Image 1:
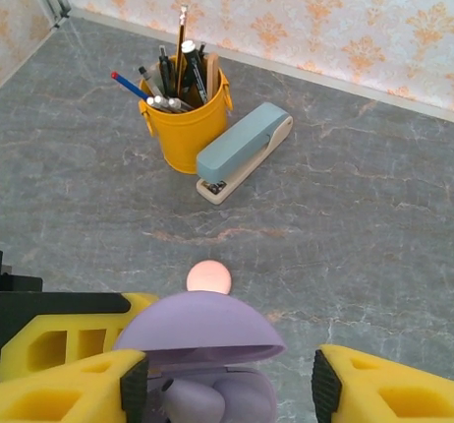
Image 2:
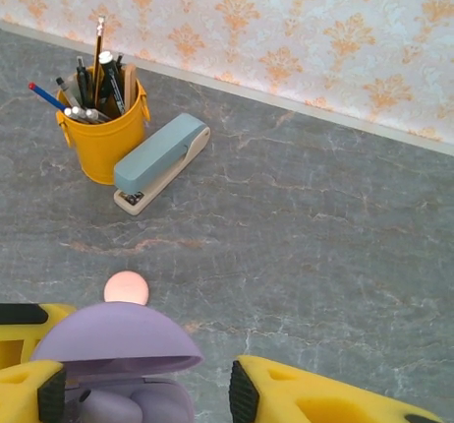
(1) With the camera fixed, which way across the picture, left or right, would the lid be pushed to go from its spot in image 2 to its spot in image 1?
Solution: right
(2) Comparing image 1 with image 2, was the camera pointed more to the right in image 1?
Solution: no
